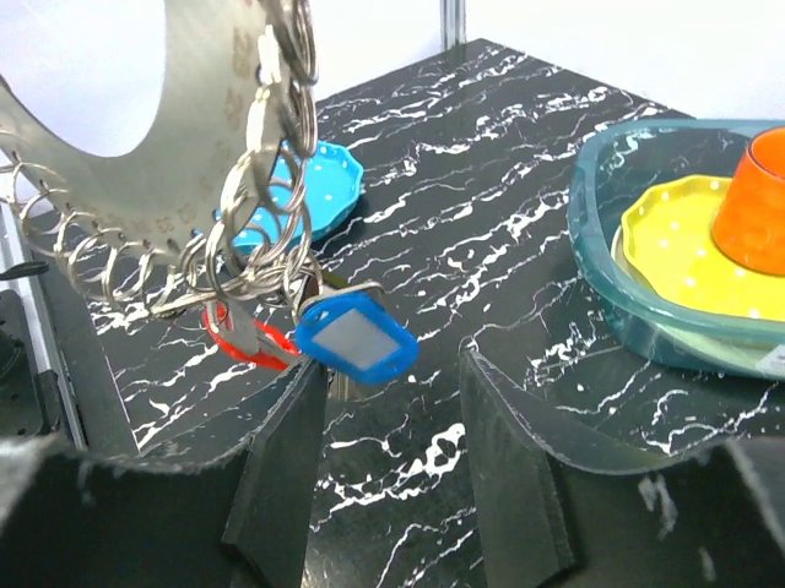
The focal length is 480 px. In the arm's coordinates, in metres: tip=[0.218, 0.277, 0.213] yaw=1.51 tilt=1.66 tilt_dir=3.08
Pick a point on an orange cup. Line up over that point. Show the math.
Orange cup: at (748, 229)
Where the gripper would land: (427, 561)
Gap right in the image ≈ 0.264 m
Gap up in the image ≈ 0.208 m
Image right, in the arm's axes = (cos(yaw), sin(yaw)) = (cos(1.51), sin(1.51)) = (0.061, 0.998)
Image up, in the arm's axes = (-sin(yaw), cos(yaw)) = (-0.998, 0.061)
Move = gap right × image right + gap up × image up = 0.264 × (0.061, 0.998) + 0.208 × (-0.998, 0.061) = (-0.191, 0.276) m
Goal = tip + move = (0.218, 0.277) + (-0.191, 0.276) = (0.027, 0.553) m
Length of the move = √((-0.191)² + 0.276²) = 0.336 m
Lined up already (within 0.02 m)? 0.336 ≥ 0.02, so no
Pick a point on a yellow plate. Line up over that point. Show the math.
Yellow plate: at (671, 250)
Where the gripper would land: (427, 561)
Gap right in the image ≈ 0.223 m
Gap up in the image ≈ 0.230 m
Image right, in the arm's axes = (cos(yaw), sin(yaw)) = (cos(1.51), sin(1.51)) = (0.061, 0.998)
Image up, in the arm's axes = (-sin(yaw), cos(yaw)) = (-0.998, 0.061)
Move = gap right × image right + gap up × image up = 0.223 × (0.061, 0.998) + 0.230 × (-0.998, 0.061) = (-0.216, 0.237) m
Goal = tip + move = (0.218, 0.277) + (-0.216, 0.237) = (0.002, 0.514) m
Length of the move = √((-0.216)² + 0.237²) = 0.321 m
Lined up already (within 0.02 m)? 0.321 ≥ 0.02, so no
